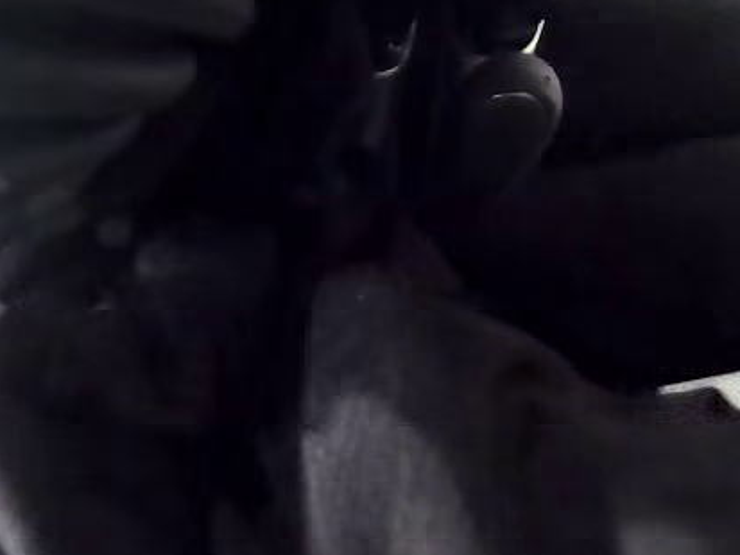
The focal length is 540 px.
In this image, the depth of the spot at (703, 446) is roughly 1.9 inches.
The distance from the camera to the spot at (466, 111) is 3.1 inches.
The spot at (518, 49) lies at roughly 3.0 inches from the camera.
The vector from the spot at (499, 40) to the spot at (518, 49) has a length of 0.2 inches.
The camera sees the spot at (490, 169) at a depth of 3.3 inches.
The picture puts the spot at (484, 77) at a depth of 3.0 inches.
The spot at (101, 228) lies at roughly 2.3 inches from the camera.
